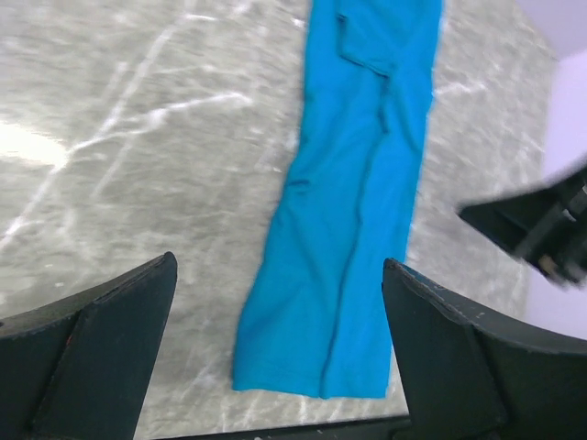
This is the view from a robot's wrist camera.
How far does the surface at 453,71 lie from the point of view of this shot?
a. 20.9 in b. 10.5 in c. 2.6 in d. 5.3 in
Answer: a.
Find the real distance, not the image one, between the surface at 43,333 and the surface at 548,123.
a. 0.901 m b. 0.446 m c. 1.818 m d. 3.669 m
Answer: a.
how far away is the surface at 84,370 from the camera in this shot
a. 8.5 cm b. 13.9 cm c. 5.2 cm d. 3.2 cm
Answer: a.
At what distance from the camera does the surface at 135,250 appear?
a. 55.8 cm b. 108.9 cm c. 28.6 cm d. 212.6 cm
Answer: c.
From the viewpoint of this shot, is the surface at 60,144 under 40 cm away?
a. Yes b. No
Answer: a.
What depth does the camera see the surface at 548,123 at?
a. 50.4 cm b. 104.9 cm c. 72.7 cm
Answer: c.
